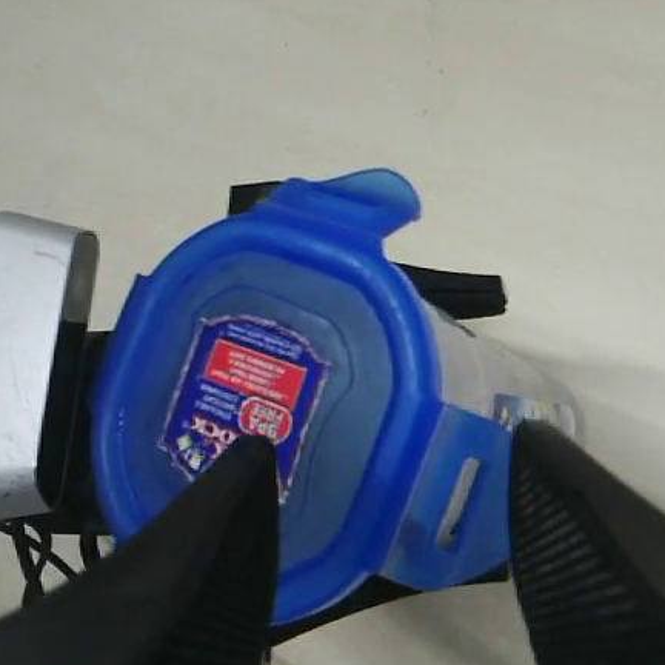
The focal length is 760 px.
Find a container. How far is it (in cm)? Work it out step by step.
Pixel: (279, 328)
Endpoints: (178, 248), (433, 588)
Apparent span = √((433 - 178)² + (588 - 248)²) = 425 px
True span ≈ 8.7 cm
Distance from the camera = focal length · true span / apparent span = 760 · 8.7 / 425 = 15.6 cm
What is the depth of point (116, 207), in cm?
46.8
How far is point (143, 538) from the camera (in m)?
0.084
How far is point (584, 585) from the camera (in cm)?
8.1
